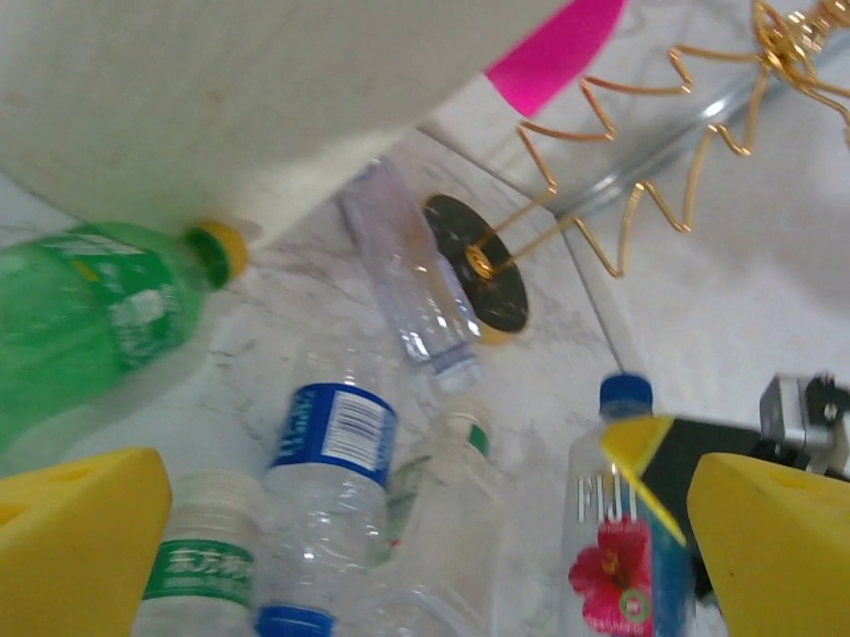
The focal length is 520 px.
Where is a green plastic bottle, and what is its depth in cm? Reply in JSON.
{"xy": [101, 297], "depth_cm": 17.5}
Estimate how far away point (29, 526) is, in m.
0.066
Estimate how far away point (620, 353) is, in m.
0.718
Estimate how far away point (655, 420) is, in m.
0.250
